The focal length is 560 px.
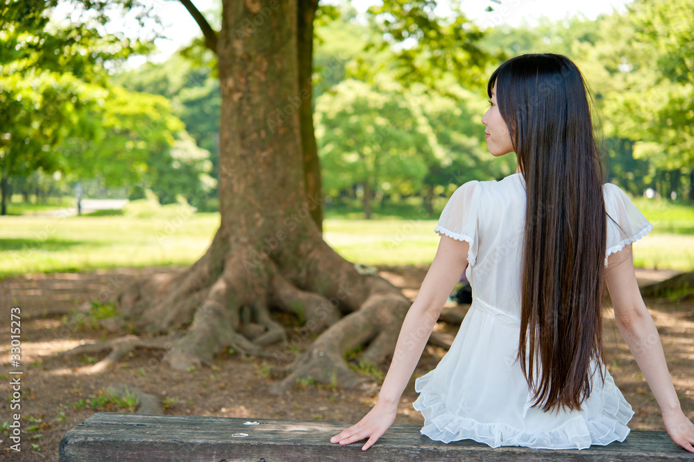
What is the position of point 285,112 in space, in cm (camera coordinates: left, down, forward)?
(70, -135, 636)

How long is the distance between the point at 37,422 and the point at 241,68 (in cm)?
404

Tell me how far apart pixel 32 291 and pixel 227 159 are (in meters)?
4.89

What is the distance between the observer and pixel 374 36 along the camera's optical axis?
41.4 m

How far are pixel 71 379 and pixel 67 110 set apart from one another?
25.8 feet

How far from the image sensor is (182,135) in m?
41.8

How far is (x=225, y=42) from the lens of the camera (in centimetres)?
638

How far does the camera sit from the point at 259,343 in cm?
570

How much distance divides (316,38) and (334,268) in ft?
26.0

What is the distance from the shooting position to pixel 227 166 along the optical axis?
21.1 feet

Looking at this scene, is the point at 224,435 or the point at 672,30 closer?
the point at 224,435

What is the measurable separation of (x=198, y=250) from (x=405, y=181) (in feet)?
78.6

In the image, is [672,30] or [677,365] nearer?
[677,365]

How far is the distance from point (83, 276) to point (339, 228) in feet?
57.5

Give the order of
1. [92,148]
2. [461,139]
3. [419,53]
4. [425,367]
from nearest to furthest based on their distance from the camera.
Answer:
[425,367] → [419,53] → [92,148] → [461,139]

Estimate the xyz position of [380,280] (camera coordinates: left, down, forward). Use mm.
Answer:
(-382, 559, 6332)

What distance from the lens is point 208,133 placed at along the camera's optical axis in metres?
49.5

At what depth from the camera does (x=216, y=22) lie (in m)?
53.6

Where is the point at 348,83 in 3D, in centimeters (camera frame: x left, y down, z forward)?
(-11, -941, 3566)

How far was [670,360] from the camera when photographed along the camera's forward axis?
5645mm

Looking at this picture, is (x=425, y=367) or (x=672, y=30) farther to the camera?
(x=672, y=30)

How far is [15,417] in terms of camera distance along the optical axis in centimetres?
390

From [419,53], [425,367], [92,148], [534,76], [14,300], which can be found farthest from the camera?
[92,148]
